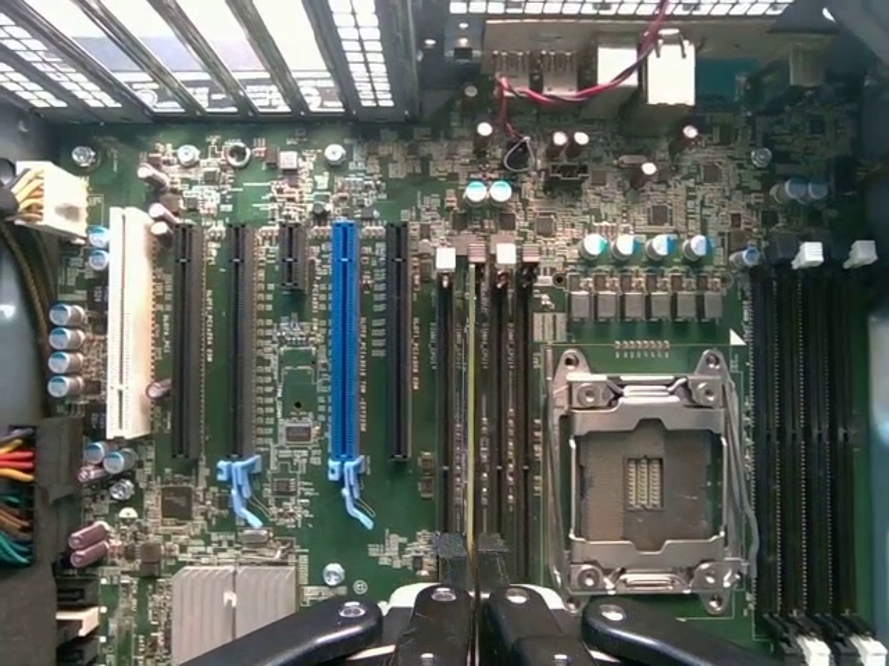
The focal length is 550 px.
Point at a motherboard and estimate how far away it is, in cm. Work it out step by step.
Location: (566, 336)
Endpoints: (50, 382), (865, 361)
Apparent size = √((865 - 50)² + (382 - 361)²) = 815 px
Actual size ≈ 31.8 cm
Depth = focal length × actual size / apparent size = 550 × 31.8 / 815 = 21.5 cm
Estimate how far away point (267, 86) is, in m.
0.19
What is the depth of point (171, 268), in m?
0.22
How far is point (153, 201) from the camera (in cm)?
21.6
